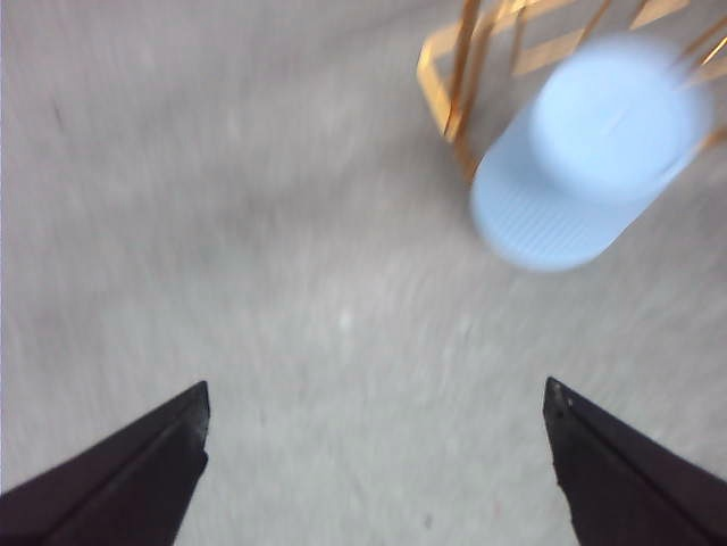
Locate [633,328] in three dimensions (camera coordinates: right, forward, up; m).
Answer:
(0.158, 0.321, -0.035)

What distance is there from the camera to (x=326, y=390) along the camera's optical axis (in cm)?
33.8

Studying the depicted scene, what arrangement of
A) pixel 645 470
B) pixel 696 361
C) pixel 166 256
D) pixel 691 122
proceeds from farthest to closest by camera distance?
pixel 166 256
pixel 696 361
pixel 691 122
pixel 645 470

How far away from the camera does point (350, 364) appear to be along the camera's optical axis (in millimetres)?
337

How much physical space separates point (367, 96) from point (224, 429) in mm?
240

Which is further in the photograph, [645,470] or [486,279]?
[486,279]

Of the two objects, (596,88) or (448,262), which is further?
(448,262)

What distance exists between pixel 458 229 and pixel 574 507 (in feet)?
0.775

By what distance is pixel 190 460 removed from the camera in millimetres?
112

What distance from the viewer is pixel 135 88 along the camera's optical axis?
36.0 cm

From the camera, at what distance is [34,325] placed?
359 millimetres

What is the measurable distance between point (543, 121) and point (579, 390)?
192 millimetres

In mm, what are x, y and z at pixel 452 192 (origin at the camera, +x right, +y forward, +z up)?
(48, 335, 52)

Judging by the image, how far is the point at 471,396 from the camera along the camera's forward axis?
0.328 meters

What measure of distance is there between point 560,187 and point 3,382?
382mm

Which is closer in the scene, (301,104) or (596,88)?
(596,88)

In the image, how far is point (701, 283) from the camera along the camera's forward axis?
318 mm

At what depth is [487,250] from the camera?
332 mm

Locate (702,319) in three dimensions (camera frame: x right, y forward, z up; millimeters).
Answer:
(198, 317, -29)

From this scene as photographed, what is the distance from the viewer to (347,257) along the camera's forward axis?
340mm

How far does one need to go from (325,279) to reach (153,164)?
5.64 inches

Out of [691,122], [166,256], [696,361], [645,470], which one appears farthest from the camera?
[166,256]
